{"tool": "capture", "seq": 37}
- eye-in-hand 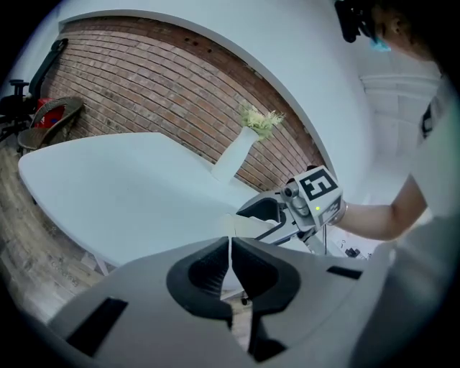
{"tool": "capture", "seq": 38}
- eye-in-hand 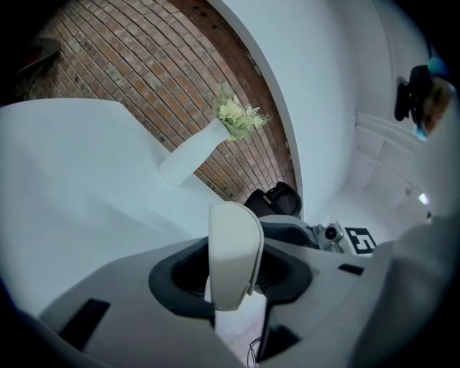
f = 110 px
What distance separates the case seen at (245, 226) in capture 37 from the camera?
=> 209mm
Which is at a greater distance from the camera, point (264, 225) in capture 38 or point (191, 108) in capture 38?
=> point (191, 108) in capture 38
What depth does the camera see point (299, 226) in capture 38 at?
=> 145mm
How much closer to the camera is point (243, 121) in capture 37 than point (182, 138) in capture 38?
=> 197mm
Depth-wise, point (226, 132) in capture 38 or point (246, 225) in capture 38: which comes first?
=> point (246, 225) in capture 38
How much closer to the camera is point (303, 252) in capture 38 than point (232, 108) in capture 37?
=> 582mm
